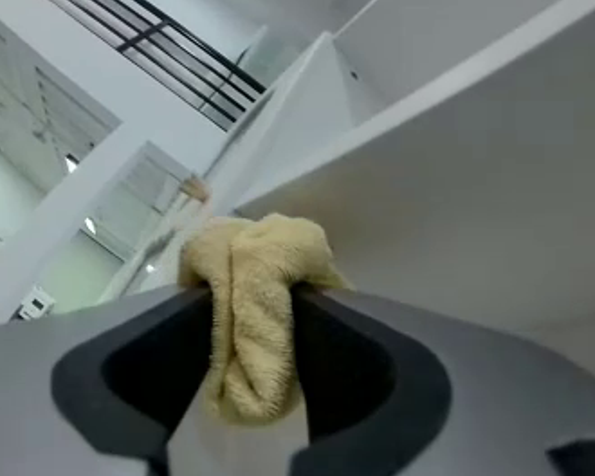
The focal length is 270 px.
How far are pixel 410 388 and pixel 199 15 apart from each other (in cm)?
374.4

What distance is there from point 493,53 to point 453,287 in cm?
14.5

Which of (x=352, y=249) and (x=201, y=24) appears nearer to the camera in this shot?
(x=352, y=249)

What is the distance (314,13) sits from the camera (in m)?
2.44

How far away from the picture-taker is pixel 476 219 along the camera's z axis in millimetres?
112

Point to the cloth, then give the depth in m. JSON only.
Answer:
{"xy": [256, 294], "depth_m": 0.105}

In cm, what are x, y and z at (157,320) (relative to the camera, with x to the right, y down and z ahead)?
(-4.0, 2.6, 7.6)

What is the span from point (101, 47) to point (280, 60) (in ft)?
7.55

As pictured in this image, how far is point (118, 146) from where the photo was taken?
139.0cm

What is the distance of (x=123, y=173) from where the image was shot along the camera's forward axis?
149.2 cm

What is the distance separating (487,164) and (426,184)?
0.080ft

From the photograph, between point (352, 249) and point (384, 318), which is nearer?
point (384, 318)

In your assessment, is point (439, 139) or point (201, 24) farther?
point (201, 24)

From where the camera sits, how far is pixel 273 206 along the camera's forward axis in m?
0.16

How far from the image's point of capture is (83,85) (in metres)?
1.28

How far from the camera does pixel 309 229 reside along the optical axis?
114 mm

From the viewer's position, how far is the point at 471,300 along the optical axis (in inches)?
7.12

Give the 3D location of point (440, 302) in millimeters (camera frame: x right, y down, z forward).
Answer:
(102, 49, 195)
